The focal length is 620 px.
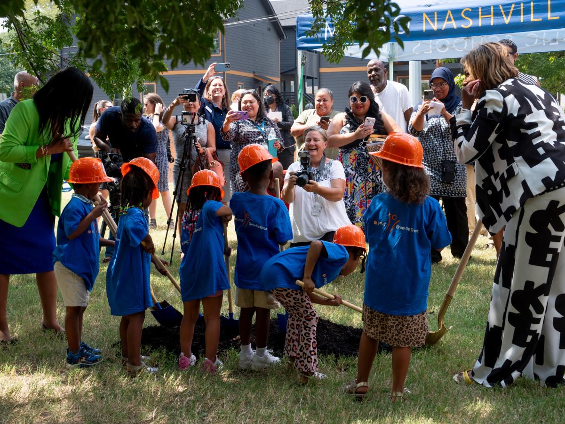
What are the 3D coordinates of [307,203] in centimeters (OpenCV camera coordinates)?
(25, -8, 598)

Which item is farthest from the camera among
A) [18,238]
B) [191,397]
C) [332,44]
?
[332,44]

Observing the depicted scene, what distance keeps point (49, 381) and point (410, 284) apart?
2414mm

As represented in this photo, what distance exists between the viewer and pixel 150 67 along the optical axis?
7.35 ft

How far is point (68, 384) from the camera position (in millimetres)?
4009

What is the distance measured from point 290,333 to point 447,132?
13.5 feet

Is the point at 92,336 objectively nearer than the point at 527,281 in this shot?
No

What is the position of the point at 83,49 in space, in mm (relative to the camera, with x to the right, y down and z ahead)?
(-756, -618, 2342)

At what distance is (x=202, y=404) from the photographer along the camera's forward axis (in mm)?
3712

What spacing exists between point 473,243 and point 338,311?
5.97ft

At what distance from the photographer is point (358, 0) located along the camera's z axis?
7.84 feet

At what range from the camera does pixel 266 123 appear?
24.6 ft

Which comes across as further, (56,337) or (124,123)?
(124,123)

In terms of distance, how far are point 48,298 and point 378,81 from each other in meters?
4.63

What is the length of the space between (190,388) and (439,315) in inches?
77.8

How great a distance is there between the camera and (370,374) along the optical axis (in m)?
4.15

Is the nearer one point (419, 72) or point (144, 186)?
point (144, 186)

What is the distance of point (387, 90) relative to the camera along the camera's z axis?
7608 millimetres

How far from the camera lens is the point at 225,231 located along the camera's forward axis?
4.23m

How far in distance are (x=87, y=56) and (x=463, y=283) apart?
216 inches

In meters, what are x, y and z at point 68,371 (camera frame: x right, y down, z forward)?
(-1.46, 1.09, 4.22)

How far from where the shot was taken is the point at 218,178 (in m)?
4.32

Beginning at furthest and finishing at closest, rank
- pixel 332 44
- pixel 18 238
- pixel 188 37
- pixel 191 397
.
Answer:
pixel 332 44 → pixel 18 238 → pixel 191 397 → pixel 188 37
